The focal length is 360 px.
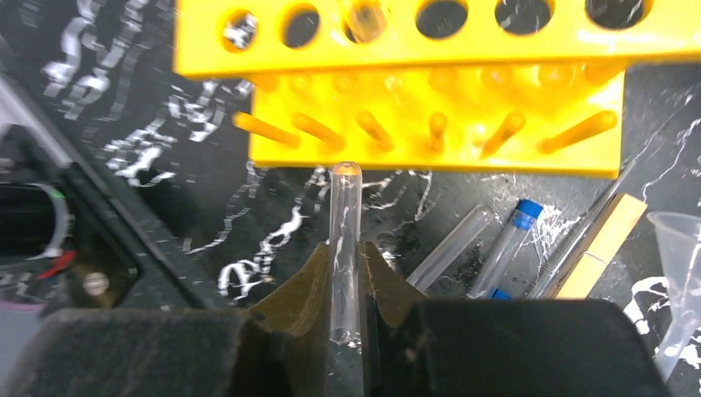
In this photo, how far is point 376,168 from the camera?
24.3cm

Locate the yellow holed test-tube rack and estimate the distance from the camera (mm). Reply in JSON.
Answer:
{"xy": [529, 153], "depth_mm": 211}

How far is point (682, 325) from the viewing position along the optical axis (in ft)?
0.655

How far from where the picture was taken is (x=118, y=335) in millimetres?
32

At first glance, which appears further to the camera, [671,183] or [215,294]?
[215,294]

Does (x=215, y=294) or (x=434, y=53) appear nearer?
(x=434, y=53)

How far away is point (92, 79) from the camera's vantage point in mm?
311

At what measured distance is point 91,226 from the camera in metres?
0.306

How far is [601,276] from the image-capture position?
0.211 metres

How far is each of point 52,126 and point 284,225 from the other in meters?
0.249

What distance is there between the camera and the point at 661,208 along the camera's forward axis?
8.01 inches

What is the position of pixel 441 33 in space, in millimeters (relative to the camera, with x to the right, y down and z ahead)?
(60, -111, 235)

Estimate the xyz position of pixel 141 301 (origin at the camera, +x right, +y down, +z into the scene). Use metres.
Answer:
(-0.176, 0.083, 0.298)

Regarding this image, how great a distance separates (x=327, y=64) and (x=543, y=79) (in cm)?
13.3

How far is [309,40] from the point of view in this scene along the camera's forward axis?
0.849ft

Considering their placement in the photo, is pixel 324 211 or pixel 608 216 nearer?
pixel 608 216

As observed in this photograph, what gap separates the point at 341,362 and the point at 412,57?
0.668 ft

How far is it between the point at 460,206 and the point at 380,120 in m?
0.076
